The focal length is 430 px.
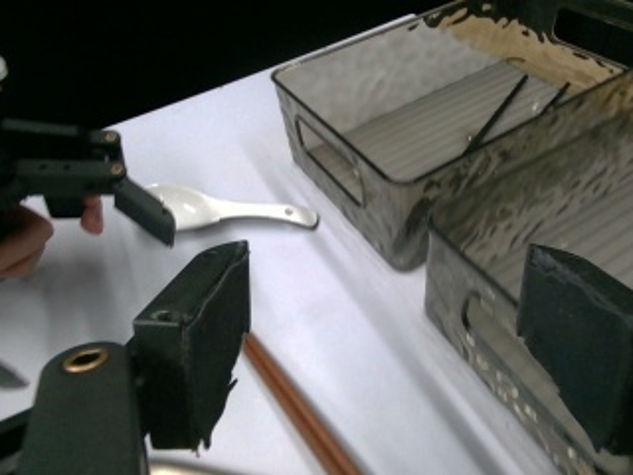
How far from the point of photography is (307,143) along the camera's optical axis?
302 millimetres

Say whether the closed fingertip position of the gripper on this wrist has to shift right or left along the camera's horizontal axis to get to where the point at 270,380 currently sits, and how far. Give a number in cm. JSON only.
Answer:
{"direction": "left", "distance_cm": 4.0}

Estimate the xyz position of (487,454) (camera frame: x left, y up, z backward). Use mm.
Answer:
(-79, -100, -194)

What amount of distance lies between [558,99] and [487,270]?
200 mm

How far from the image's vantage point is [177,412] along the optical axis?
6.9 centimetres

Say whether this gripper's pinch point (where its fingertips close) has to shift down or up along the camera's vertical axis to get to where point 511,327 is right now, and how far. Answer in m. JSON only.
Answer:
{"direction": "down", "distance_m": 0.029}

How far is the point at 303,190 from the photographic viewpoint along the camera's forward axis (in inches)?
13.13

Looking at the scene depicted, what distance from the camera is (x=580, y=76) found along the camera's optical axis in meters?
0.364

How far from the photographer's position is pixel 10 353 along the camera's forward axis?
277 millimetres

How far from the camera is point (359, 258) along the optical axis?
0.283 metres

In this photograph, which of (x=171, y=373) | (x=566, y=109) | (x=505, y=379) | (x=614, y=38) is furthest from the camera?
(x=614, y=38)

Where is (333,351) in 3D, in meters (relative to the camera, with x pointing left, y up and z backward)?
(-0.010, -0.064, -0.242)

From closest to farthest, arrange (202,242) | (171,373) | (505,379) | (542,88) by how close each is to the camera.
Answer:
(171,373), (505,379), (202,242), (542,88)

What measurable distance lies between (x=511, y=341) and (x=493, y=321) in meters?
0.010

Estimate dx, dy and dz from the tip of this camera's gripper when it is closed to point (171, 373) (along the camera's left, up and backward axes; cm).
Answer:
(3.8, -1.4, 4.4)

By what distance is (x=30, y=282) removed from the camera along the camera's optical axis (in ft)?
1.033

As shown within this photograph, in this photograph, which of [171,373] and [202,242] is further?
[202,242]

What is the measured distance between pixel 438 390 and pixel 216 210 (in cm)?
19.4

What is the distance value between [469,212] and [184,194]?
213 millimetres

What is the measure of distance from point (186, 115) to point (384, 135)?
7.88 inches

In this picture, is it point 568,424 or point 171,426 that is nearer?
point 171,426

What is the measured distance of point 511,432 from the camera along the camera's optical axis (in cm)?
19.7

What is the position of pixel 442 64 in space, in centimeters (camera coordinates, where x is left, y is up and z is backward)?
(-11.3, 15.6, -37.9)

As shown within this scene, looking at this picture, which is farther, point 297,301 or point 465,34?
point 465,34

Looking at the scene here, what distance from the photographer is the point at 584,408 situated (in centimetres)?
7.5

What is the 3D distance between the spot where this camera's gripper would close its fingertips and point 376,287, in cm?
15.7

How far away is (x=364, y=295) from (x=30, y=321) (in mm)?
219
